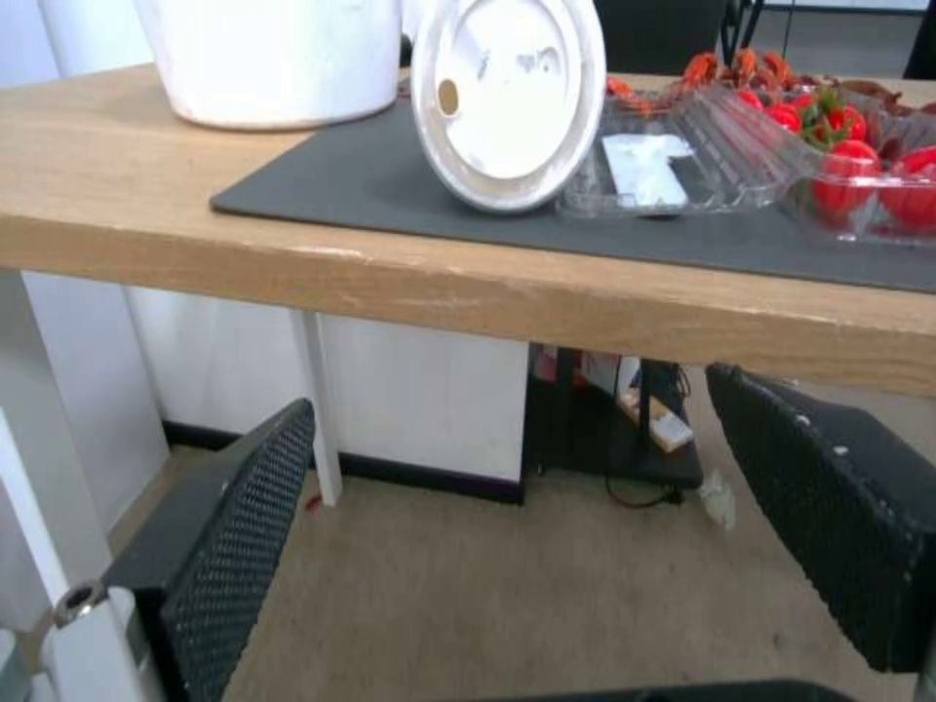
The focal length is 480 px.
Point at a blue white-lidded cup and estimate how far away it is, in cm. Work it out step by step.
Position in the image: (507, 98)
Endpoints: (412, 106), (602, 106)
Apparent size = 602 − 412 = 190 px
Real size ≈ 8.7 cm
Depth = focal length × real size / apparent size = 480 × 8.7 / 190 = 22.0 cm
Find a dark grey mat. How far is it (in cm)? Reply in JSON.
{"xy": [352, 185], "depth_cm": 27.1}
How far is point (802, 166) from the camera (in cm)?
21.0
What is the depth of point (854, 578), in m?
0.077
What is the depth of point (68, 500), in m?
0.508
